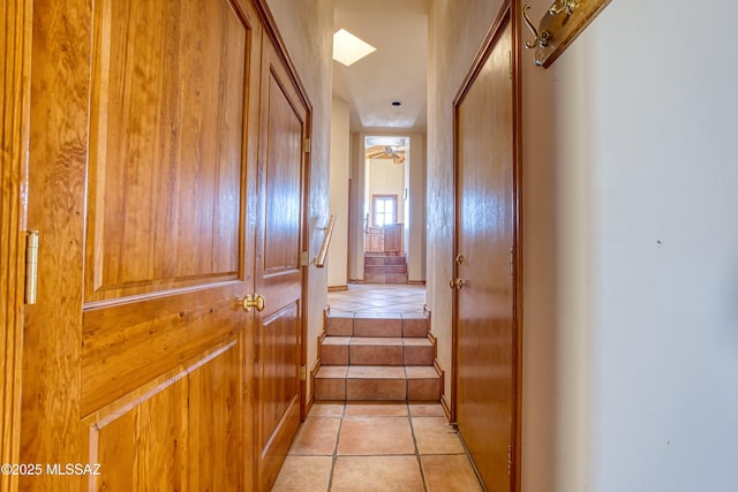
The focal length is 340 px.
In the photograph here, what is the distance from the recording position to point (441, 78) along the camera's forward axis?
8.38ft

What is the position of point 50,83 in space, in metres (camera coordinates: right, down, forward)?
(-0.44, -0.22, 0.47)

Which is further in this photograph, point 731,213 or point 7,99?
point 731,213

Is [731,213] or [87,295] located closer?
[87,295]

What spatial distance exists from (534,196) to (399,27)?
10.0 ft

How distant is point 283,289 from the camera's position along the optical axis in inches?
66.6

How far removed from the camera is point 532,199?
1073 millimetres

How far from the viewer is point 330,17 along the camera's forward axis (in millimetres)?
2908

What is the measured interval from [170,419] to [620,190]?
3.62ft

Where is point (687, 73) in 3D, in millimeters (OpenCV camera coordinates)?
(631, -342, 676)

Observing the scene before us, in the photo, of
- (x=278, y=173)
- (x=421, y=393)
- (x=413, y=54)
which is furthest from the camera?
(x=413, y=54)

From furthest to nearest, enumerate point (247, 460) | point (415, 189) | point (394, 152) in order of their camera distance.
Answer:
point (394, 152) → point (415, 189) → point (247, 460)

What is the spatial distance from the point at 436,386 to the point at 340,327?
3.16 ft

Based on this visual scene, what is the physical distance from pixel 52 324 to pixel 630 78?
1.13 meters

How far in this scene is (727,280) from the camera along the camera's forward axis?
643 mm

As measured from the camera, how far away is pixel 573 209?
0.83m

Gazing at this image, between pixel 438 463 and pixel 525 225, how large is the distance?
4.41 ft

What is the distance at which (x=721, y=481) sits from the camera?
25.6 inches

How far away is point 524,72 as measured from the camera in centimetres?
115

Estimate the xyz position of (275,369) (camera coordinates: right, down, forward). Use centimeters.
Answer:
(-44, 57, 159)

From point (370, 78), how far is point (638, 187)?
4.13 meters

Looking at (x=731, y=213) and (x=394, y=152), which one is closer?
(x=731, y=213)

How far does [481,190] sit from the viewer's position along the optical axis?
1.60 metres
